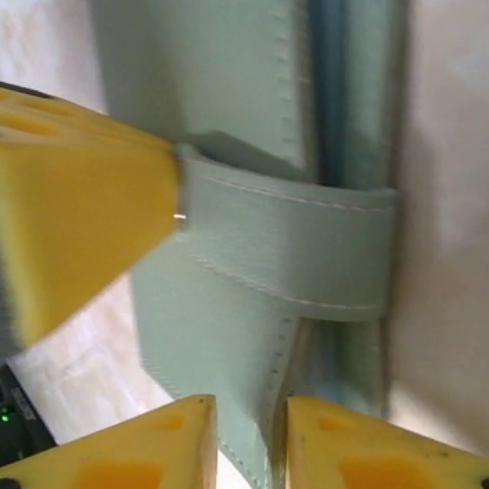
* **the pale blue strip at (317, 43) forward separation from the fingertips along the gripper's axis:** 2.2 centimeters.
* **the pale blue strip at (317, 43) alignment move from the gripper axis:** Right: 1.1 centimeters, up: 5.9 centimeters.
